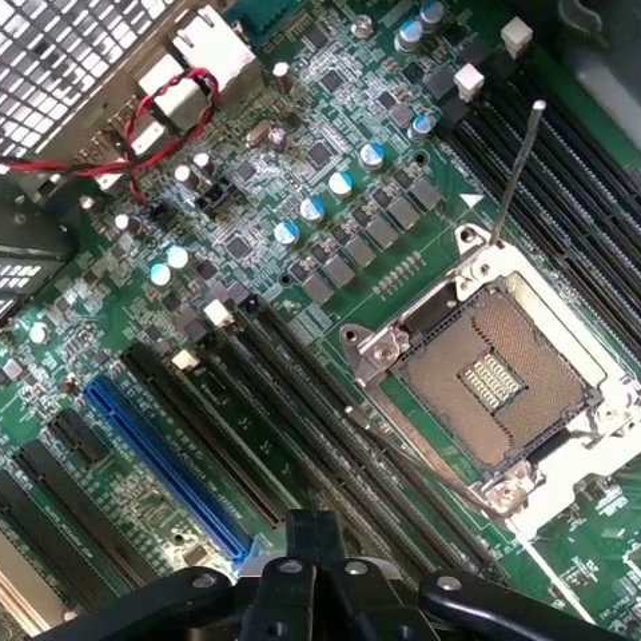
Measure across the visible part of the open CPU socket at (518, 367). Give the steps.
Real span ~ 6.4 cm
Edge pixels: (447, 432), (577, 315)
Span in pixels = sqrt((577 - 447)**2 + (432 - 315)**2) = 175 px
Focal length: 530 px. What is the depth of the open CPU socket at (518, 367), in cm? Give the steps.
Distance = focal length * real span / span in pixels = 530 * 6.4 / 175 = 19.4 cm
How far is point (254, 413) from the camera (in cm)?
20.4
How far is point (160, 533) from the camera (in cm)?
21.6
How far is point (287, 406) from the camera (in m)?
0.206
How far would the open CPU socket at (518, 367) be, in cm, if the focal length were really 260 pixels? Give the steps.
Distance = focal length * real span / span in pixels = 260 * 6.4 / 175 = 9.5 cm
